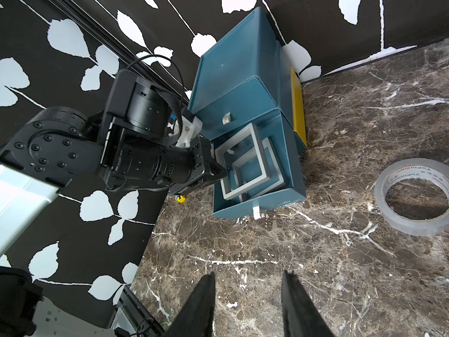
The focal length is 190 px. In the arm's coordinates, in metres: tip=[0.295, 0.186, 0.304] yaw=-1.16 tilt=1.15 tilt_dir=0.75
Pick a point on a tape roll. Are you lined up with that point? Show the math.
Tape roll: pixel (428, 170)
Going straight down, the gripper lands at: (357, 297)
Offset right in the image: about 0.142 m
Offset up in the image: about 0.145 m
Image right, in the arm's axes = (cos(yaw), sin(yaw)) = (cos(-1.16), sin(-1.16)) = (0.399, -0.917)
Image up, in the arm's axes = (-sin(yaw), cos(yaw)) = (0.917, 0.399)
Move = offset right * image right + offset up * image up = 0.142 * (0.399, -0.917) + 0.145 * (0.917, 0.399) = (0.190, -0.072) m
New position = tip + move = (0.295, 0.186) + (0.190, -0.072) = (0.485, 0.114) m
Distance to move = sqrt(0.190^2 + (-0.072)^2) = 0.203 m
Lined up (within 0.02 m)? 0.203 >= 0.02, so no
